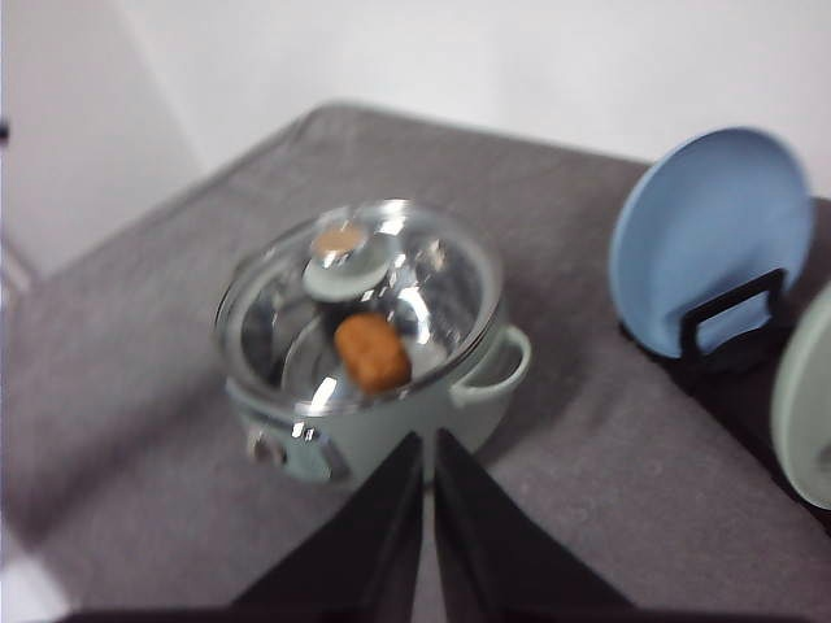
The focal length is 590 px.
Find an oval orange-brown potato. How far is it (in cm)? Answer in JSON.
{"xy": [368, 343], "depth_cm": 49.4}
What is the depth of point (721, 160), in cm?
48.0
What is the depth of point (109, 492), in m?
0.550
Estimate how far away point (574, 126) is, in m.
0.818
